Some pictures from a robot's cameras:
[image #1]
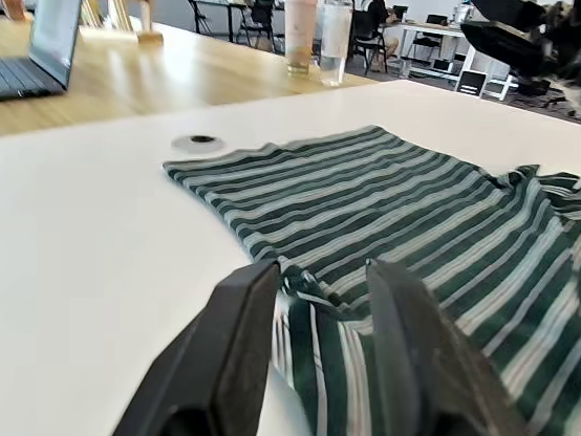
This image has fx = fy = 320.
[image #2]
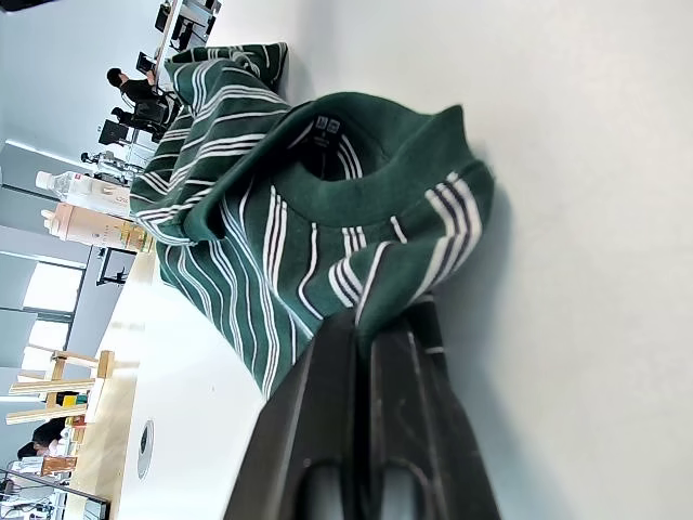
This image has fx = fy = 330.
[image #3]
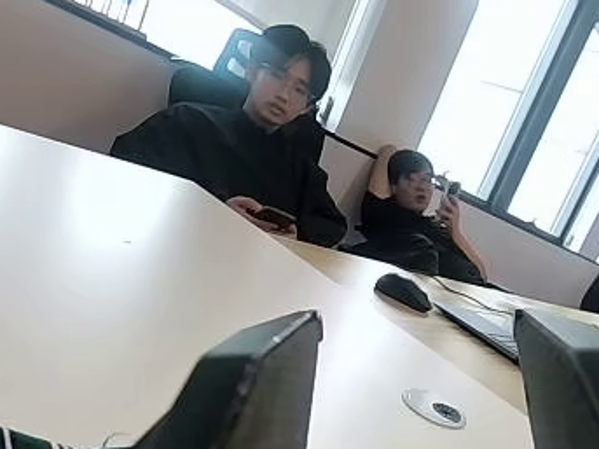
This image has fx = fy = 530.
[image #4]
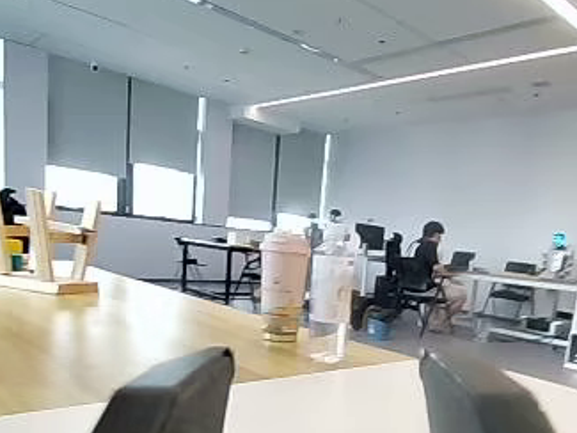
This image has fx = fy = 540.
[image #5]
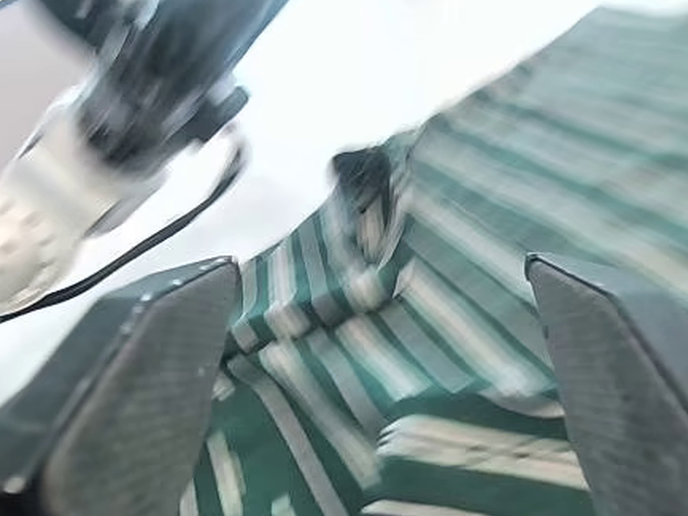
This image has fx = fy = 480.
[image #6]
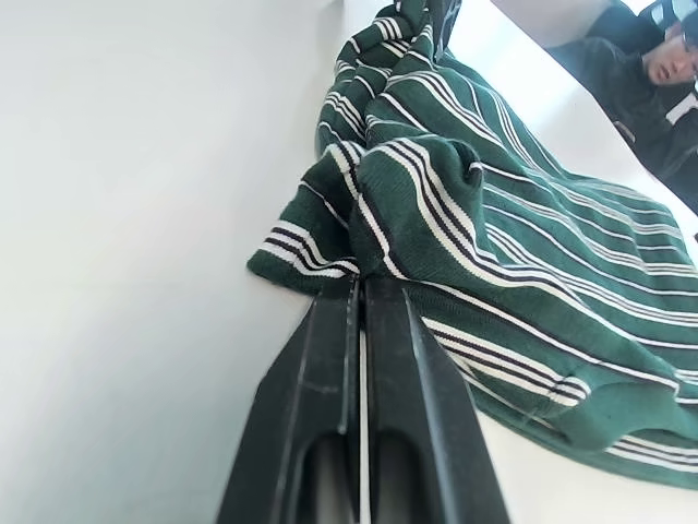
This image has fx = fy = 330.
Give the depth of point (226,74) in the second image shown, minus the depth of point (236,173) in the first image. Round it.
-6 in
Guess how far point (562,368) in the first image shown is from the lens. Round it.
7 in
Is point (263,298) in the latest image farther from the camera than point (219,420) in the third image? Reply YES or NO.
YES
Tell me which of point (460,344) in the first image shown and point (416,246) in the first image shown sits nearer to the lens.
point (460,344) in the first image shown
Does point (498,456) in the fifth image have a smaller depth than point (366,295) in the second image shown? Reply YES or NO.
NO
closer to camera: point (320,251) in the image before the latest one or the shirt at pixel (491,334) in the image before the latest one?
the shirt at pixel (491,334) in the image before the latest one
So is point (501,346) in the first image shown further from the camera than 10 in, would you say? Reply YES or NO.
NO
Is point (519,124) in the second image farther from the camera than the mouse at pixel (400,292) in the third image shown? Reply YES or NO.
NO
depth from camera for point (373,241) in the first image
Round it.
10 in
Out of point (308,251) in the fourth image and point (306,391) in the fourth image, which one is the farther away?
point (308,251) in the fourth image
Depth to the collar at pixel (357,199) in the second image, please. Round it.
4 in
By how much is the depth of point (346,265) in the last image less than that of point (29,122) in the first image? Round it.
13 in
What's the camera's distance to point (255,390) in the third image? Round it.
3 in
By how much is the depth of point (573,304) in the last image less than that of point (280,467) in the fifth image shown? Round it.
3 in
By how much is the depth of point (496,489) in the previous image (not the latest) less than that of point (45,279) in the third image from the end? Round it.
35 in
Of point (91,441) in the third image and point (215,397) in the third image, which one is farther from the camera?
point (91,441) in the third image
